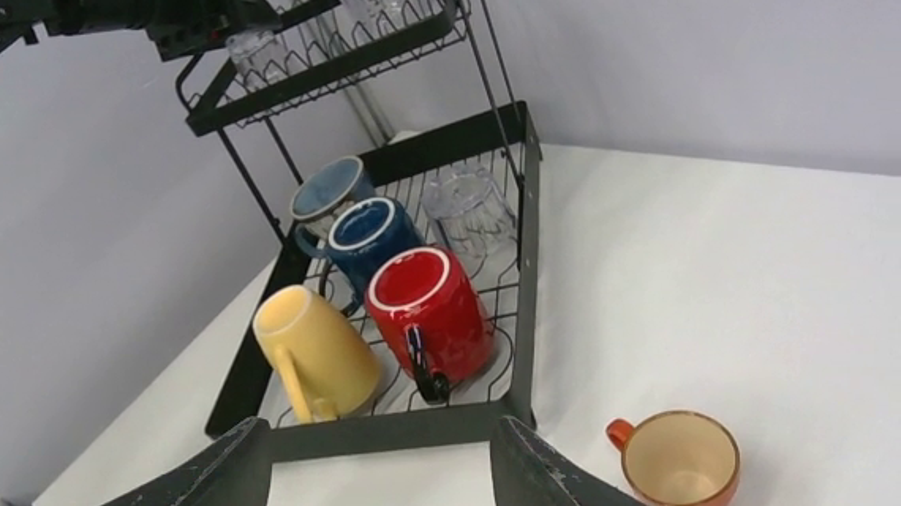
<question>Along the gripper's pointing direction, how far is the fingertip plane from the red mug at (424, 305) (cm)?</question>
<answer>approx. 24.4 cm</answer>
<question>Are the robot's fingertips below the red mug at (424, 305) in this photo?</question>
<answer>yes</answer>
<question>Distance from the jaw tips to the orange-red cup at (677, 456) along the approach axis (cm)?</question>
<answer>approx. 12.1 cm</answer>
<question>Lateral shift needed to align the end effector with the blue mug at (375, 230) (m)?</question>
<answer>0.013 m left</answer>
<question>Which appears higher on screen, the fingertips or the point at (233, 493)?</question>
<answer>the fingertips</answer>
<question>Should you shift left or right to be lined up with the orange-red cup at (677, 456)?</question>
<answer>right</answer>
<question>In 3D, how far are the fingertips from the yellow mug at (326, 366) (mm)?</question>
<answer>approx. 372 mm</answer>
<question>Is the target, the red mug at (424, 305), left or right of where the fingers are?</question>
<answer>right</answer>
